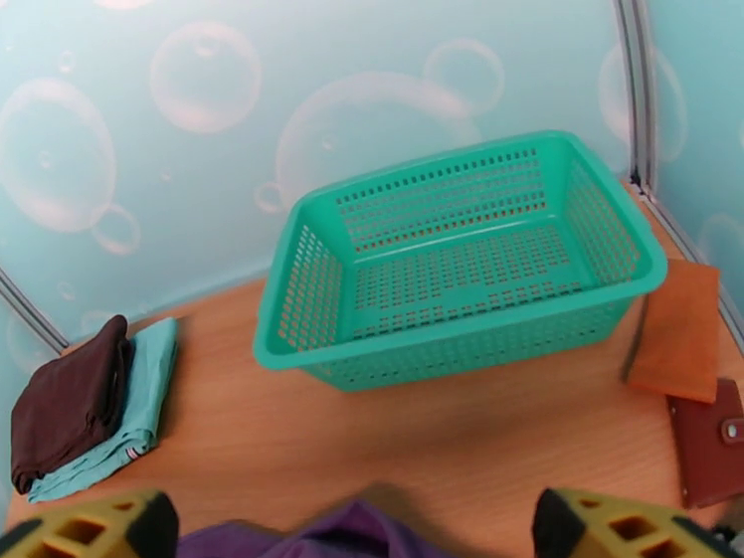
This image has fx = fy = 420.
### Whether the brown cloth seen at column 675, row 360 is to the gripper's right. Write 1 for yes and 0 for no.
1

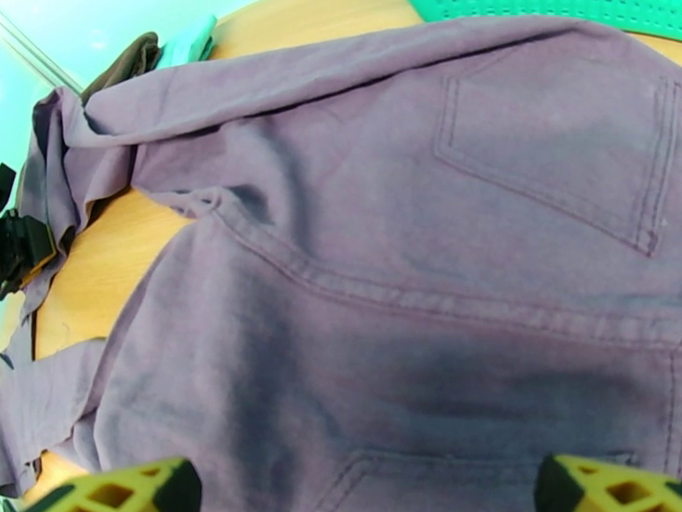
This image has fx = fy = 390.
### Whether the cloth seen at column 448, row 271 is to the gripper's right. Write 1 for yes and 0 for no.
1

